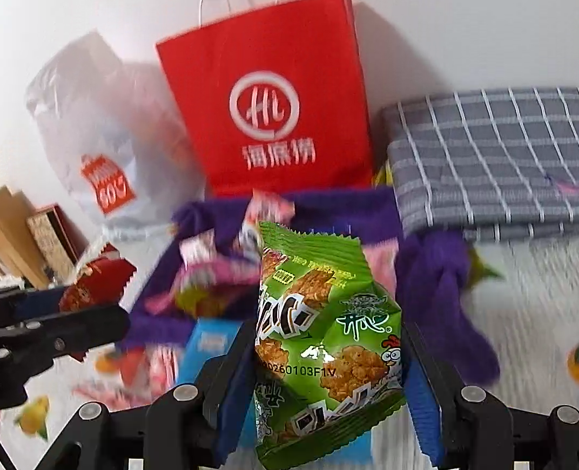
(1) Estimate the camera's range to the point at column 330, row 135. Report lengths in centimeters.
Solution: Around 38 cm.
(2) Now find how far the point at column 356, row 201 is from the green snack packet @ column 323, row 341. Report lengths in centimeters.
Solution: I get 33 cm.
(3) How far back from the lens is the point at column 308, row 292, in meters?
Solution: The point at column 308, row 292 sits about 0.09 m away.
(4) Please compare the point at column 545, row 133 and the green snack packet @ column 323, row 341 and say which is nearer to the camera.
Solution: The green snack packet @ column 323, row 341 is nearer.
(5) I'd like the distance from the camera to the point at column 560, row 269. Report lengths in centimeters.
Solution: It's about 27 cm away.
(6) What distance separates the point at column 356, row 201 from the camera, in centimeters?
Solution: Estimated at 41 cm.
